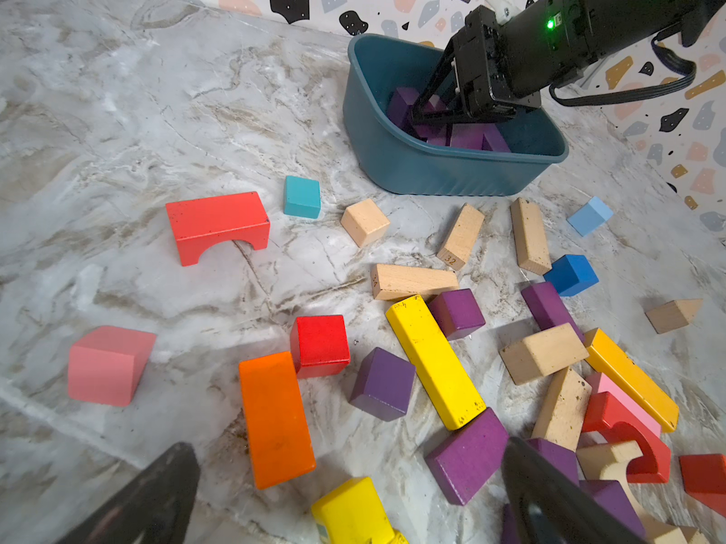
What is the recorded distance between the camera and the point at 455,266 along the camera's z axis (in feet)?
0.927

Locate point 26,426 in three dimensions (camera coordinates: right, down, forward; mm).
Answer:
(-158, 68, 136)

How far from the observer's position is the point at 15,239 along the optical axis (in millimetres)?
172

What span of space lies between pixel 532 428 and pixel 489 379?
0.044 meters

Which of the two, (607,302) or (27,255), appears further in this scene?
(607,302)

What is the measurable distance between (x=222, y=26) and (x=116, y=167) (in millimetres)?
234

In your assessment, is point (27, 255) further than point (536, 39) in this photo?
No

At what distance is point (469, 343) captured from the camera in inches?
9.91

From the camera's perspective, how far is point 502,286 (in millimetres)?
298

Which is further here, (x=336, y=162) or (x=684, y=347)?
(x=684, y=347)

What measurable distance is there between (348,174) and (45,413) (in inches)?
10.26

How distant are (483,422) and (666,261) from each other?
1.376 feet

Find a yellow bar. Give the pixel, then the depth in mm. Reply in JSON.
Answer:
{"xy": [436, 361], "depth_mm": 215}

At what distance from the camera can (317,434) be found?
0.587 ft

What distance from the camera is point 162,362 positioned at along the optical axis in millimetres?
168

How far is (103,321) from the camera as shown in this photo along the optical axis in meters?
0.168

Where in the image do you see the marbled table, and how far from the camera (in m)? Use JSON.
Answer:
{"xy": [84, 118], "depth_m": 0.228}

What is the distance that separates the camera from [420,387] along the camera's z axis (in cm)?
21.8

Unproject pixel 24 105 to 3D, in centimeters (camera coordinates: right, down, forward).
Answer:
(-24.7, -11.4, 21.6)
